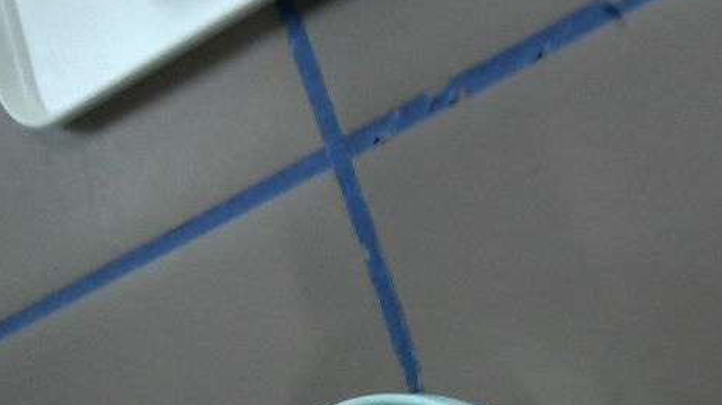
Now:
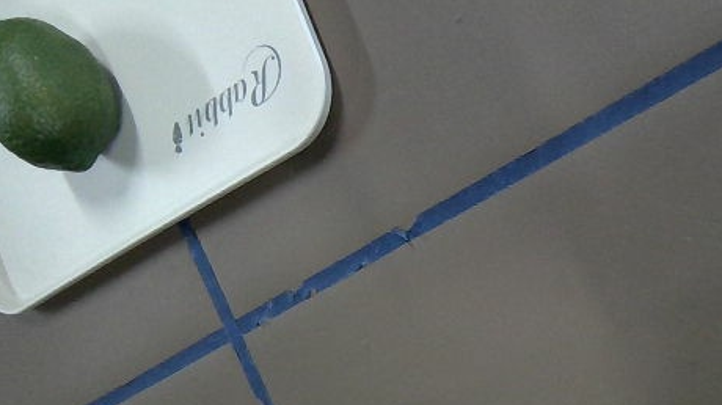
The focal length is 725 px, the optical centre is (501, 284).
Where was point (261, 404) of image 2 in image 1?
[366, 252]
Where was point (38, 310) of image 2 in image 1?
[71, 128]
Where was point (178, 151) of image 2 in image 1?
out of view
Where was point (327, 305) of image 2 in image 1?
[480, 113]
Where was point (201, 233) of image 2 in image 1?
[308, 16]
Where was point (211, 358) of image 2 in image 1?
[302, 191]
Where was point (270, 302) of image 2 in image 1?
[397, 111]
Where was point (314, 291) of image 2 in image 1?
[464, 93]
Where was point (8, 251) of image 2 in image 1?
[41, 50]
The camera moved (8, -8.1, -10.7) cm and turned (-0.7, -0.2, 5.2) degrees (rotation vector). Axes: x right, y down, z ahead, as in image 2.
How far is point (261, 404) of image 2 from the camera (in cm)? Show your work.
Match in image 1: (366, 252)
Lens distortion: small
Without the rotation = (366, 252) rotated by (0.7, 0.2, -5.2) degrees = (366, 255)
Disparity in y = 255 - 404 = -149 px
Pixels from centre = 255 - 284 = -29 px
Depth = (focal length · move down - pixels from centre · move ahead) / disparity = (725 · (-8.1) - (-29) · (-10.7)) / (-149) = (-5872.5 - 310.3) / (-149) = -6182.8 / (-149) = 41.5 cm
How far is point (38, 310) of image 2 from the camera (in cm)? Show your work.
Match in image 1: (71, 128)
Lens distortion: small
Without the rotation = (71, 128) rotated by (0.7, 0.2, -5.2) degrees = (61, 159)
Disparity in y = 159 - 310 = -151 px
Pixels from centre = 159 - 284 = -125 px
Depth = (focal length · move down - pixels from centre · move ahead) / disparity = (725 · (-8.1) - (-125) · (-10.7)) / (-151) = (-5872.5 - 1337.5) / (-151) = -7210 / (-151) = 47.7 cm
